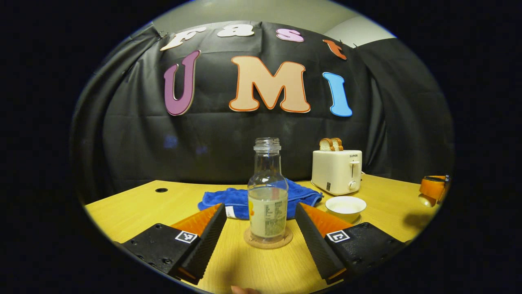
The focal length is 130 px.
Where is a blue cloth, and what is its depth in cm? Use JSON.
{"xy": [233, 196], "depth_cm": 34.4}
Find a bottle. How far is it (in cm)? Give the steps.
Location: (267, 183)
Edge pixels: (247, 190), (287, 190)
Apparent size = 287 − 247 = 40 px
Actual size ≈ 5.8 cm
Distance = focal length × actual size ÷ apparent size = 130 × 5.8 ÷ 40 = 18.9 cm
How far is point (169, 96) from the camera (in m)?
0.47
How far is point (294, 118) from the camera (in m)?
0.53
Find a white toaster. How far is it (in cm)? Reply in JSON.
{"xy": [336, 164], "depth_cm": 35.1}
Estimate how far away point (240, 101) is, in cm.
49.5
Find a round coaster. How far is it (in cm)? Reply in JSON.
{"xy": [256, 244], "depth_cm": 17.0}
